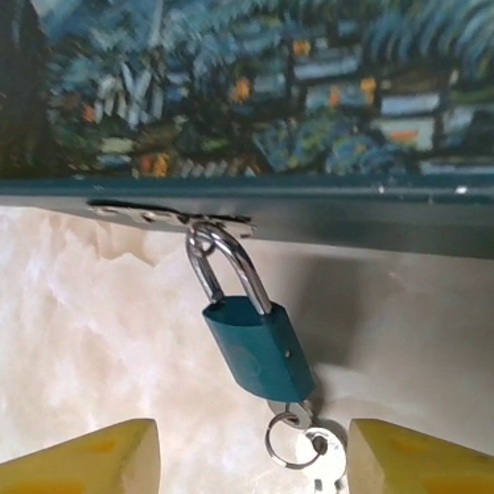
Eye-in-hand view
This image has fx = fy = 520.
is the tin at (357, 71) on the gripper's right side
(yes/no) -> Yes.
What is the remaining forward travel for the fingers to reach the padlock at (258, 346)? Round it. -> Approx. 3 cm.
